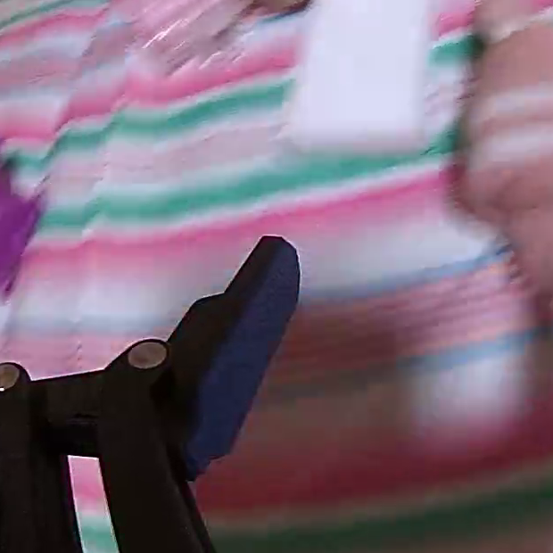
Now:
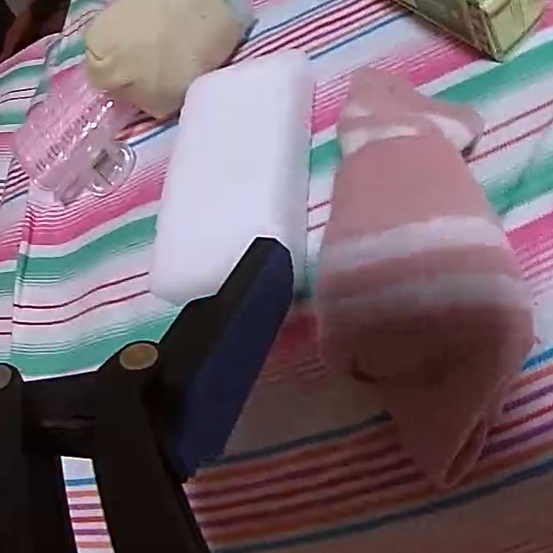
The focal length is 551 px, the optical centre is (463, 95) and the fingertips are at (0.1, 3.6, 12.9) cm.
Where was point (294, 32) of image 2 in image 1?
out of view
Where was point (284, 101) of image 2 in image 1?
[421, 5]
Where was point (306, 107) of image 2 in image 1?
[437, 12]
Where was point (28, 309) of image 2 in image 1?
[116, 160]
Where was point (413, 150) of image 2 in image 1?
[544, 53]
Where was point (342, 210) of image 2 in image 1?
[484, 89]
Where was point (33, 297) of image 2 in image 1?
[122, 150]
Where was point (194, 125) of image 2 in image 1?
[330, 13]
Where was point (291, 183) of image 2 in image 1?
[422, 71]
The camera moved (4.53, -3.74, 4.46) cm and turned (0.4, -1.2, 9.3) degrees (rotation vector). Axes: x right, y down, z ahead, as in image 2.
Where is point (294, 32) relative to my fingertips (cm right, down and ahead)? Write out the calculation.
Same point in image 1: out of view, so can't triangulate
Estimated depth: about 24.1 cm
Right of the camera: about -7.7 cm
Down from the camera: about -2.9 cm
From the fingertips = (right, down, depth) - fingertips = (-7.7, -2.9, 24.1) - (0.1, 3.6, 12.9) = (-7.8, -6.5, 11.2) cm
Would closing now pinch that exact spot? no
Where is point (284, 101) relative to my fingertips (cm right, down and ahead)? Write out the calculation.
Same point in image 1: (421, 5)
Lens distortion: small
With the camera's turn undone = (421, 5) rotated by (-0.4, 1.2, -9.3) degrees = (419, 16)
Disparity in x = 419 - 284 = 135 px
Pixels from centre = 419 - 463 = -44 px
Depth = (focal length * move right - pixels from centre * move ahead) / disparity = (551 * 4.53 - (-44) * 4.46) / 135 = (2496.03 - (-196.24)) / 135 = 2692.27 / 135 = 19.9 cm
Right of the camera: about -6.8 cm
Down from the camera: about 0.2 cm
From the fingertips = (right, down, depth) - fingertips = (-6.8, 0.2, 19.9) - (0.1, 3.6, 12.9) = (-6.9, -3.4, 7.0) cm
Would closing now pinch that exact spot? no
